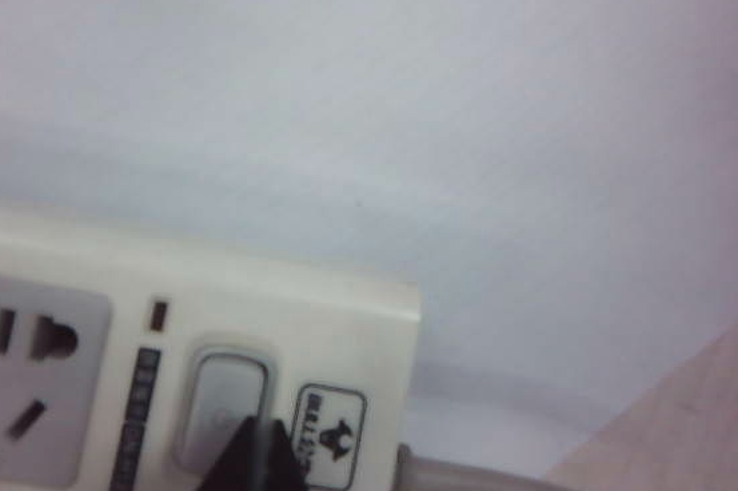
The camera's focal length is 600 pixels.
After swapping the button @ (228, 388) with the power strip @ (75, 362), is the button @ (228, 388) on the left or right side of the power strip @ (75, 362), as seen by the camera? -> Left
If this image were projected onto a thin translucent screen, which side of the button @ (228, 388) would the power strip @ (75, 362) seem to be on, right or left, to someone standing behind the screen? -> Right
